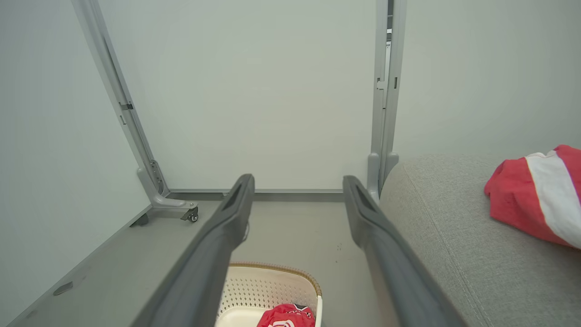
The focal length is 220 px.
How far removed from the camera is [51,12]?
60.3 centimetres

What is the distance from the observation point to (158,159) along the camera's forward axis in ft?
3.340

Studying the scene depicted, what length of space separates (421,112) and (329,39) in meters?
0.388

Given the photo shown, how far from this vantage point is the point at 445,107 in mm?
718

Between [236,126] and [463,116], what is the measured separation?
0.797m

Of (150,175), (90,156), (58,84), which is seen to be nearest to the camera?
(58,84)

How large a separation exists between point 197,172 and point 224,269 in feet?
3.345

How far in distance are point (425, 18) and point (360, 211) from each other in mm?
788

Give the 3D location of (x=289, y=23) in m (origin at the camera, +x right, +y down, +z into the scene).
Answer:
(0.001, -0.438, 0.695)

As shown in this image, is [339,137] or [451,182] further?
[339,137]

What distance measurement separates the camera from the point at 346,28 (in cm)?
67.8

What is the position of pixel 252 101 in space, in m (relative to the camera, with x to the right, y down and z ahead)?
(-0.138, -0.226, 0.826)

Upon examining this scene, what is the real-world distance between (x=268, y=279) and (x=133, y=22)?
0.954m

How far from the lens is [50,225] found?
0.614 m

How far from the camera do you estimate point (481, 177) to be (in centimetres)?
39.2

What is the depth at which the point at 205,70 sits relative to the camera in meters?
0.803

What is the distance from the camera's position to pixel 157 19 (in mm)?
750

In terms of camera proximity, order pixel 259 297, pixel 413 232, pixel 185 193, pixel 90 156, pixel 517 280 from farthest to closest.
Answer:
pixel 185 193, pixel 90 156, pixel 259 297, pixel 413 232, pixel 517 280

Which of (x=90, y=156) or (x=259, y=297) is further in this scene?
(x=90, y=156)

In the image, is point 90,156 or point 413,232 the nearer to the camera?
point 413,232

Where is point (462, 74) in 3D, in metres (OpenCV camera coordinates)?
(0.533, -0.273, 0.669)

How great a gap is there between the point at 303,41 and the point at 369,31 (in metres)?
0.203

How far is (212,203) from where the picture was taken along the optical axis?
1.060 metres
